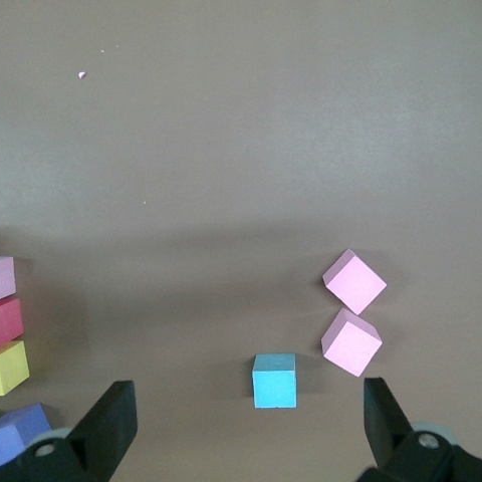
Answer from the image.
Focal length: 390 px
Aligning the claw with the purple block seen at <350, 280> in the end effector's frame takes 116 mm right and 35 mm down.
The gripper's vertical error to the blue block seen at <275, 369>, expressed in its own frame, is 172 mm down.
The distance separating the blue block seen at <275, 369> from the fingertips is 425 mm.
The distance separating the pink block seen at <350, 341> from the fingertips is 407 mm.
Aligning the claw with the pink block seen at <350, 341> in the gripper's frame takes 119 mm right and 123 mm down.
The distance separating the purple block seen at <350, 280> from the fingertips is 386 mm.
